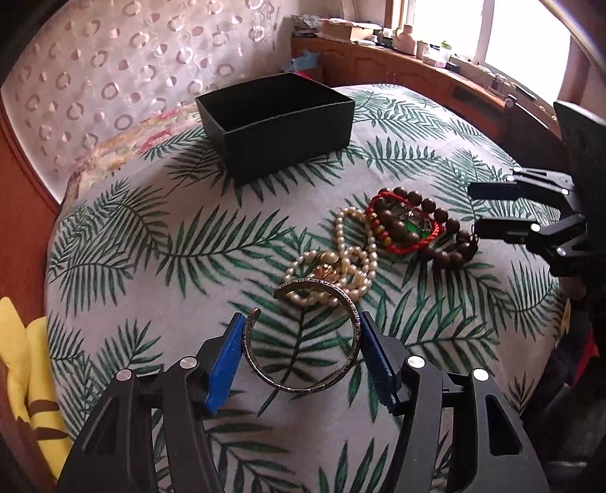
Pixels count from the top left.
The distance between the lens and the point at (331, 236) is 16.8 centimetres.
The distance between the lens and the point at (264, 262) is 15.8 centimetres.
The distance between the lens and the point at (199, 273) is 15.4 centimetres.
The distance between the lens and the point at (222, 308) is 14.1 centimetres.
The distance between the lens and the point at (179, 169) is 21.7 centimetres.
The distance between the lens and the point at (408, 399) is 6.1 centimetres.
